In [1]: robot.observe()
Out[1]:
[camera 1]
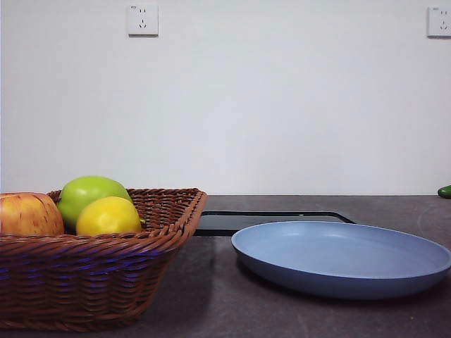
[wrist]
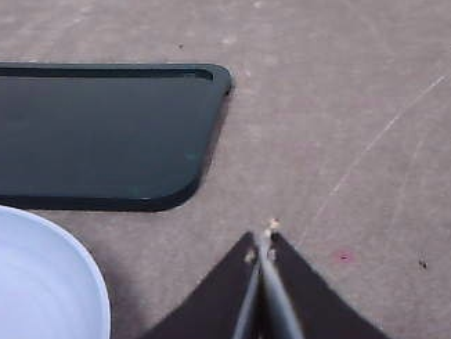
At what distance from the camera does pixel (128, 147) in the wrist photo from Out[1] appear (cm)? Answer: 39 cm
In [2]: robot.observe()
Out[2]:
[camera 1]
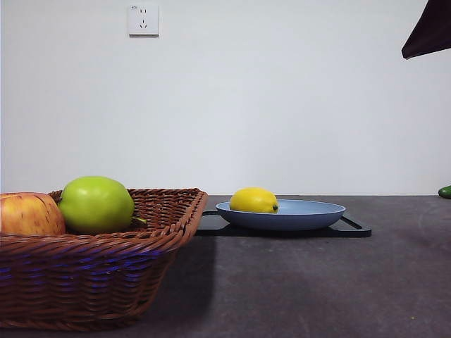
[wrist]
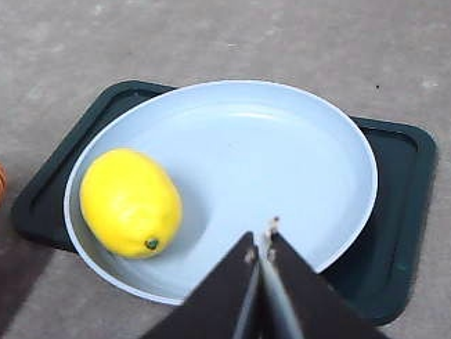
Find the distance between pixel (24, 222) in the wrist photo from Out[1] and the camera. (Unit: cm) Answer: 31 cm
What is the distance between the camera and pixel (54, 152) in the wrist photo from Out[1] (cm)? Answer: 39 cm
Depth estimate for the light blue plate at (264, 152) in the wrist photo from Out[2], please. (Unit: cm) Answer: 44 cm
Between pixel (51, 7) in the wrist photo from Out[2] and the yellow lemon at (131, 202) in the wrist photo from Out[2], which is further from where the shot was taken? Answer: pixel (51, 7) in the wrist photo from Out[2]
